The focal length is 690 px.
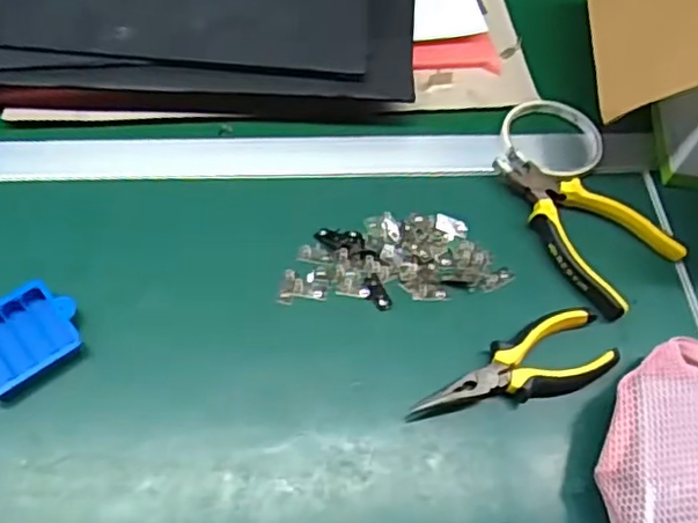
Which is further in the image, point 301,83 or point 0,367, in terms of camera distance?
point 301,83

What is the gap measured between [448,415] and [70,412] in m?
0.263

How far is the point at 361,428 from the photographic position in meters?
0.481

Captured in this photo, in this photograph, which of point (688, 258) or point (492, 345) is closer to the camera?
point (492, 345)

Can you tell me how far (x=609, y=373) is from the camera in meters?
0.517

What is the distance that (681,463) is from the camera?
1.420 feet

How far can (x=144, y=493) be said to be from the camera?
1.450 feet

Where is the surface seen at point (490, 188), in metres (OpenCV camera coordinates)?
(0.116, -0.061, 0.580)

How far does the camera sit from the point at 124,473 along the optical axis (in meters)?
0.447

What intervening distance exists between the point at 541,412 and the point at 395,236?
0.170 meters

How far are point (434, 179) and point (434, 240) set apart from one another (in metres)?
0.059

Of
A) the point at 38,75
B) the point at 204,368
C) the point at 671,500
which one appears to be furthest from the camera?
the point at 38,75

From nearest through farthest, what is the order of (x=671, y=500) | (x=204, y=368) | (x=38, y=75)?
(x=671, y=500)
(x=204, y=368)
(x=38, y=75)

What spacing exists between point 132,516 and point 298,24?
1.353 ft

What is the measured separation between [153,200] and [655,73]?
39.5 cm

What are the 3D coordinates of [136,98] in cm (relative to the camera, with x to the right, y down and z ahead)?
(-17.8, -13.6, 57.2)

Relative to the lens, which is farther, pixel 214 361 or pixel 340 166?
pixel 340 166

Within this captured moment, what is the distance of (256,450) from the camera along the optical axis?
46.3cm

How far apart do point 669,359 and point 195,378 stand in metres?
0.328

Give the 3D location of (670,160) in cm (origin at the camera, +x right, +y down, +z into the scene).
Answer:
(26.6, -8.4, 59.0)

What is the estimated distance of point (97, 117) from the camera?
1.921 ft

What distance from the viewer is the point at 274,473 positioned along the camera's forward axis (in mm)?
457

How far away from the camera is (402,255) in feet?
1.776
